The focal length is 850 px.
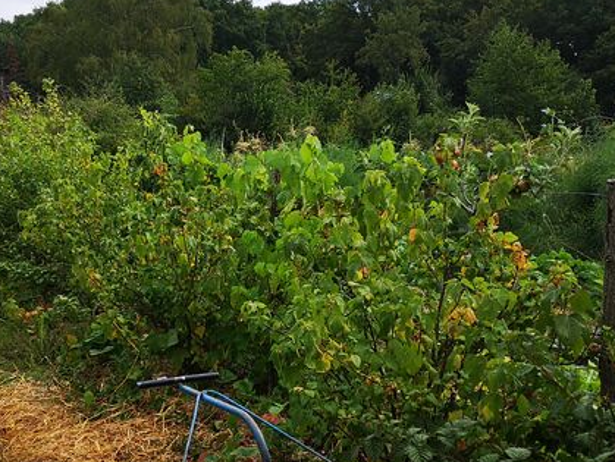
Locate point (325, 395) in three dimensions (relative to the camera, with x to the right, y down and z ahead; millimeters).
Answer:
(78, 736, 3799)

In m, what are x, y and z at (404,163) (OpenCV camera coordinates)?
(0.40, -0.28, 3.63)

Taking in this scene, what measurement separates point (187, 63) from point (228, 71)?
20811mm

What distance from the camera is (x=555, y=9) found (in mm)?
38411

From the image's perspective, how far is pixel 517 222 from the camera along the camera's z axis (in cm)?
1086

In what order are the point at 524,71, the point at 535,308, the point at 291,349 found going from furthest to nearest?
the point at 524,71
the point at 291,349
the point at 535,308

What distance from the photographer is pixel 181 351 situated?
18.6 feet

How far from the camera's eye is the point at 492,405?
3.00m

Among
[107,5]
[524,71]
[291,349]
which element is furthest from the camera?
[107,5]

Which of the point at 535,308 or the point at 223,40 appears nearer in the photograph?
the point at 535,308

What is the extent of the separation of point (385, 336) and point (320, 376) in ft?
1.35

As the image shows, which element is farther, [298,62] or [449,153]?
[298,62]

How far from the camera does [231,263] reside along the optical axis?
5283 mm

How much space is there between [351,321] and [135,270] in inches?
102

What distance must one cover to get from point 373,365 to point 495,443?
25.8 inches

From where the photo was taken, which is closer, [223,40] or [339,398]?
[339,398]

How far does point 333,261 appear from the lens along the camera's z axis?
4.57m

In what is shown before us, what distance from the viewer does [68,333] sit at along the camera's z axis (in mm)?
6476

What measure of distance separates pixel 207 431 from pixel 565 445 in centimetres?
253

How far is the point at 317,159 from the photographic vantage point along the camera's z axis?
5.12 m

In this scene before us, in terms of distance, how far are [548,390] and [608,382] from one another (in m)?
0.55

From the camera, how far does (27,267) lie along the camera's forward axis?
8.06m

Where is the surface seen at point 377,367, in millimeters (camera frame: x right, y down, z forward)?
(297, 580, 3621)
